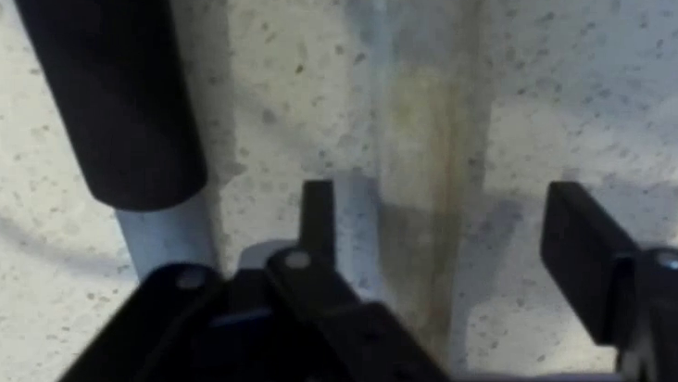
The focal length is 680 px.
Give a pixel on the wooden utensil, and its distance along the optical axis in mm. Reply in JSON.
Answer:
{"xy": [425, 119], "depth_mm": 153}

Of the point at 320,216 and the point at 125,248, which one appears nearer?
the point at 320,216

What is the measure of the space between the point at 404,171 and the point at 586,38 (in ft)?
0.170

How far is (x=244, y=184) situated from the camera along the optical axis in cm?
16.9

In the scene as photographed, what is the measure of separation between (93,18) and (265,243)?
82 mm

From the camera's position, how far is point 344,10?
0.144 meters

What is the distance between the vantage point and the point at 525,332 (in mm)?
221

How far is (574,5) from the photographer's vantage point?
15.1 cm

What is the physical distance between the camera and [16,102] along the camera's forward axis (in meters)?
0.146

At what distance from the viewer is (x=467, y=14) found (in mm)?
141

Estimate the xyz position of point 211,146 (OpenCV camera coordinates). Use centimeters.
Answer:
(-3.0, -1.1, 16.1)

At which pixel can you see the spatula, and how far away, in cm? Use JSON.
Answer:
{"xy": [86, 24], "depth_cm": 11.7}

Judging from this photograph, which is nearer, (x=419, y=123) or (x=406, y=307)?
(x=419, y=123)

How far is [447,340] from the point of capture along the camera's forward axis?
0.683 feet

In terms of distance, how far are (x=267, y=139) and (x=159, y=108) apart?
0.034 metres

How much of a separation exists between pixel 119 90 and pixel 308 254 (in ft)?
0.156

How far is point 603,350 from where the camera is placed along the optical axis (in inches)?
9.15

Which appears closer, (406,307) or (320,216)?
(320,216)

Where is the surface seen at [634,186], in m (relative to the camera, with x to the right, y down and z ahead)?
(0.080, -0.001, 0.189)

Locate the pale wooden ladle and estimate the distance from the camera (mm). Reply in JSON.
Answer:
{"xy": [428, 81], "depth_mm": 147}
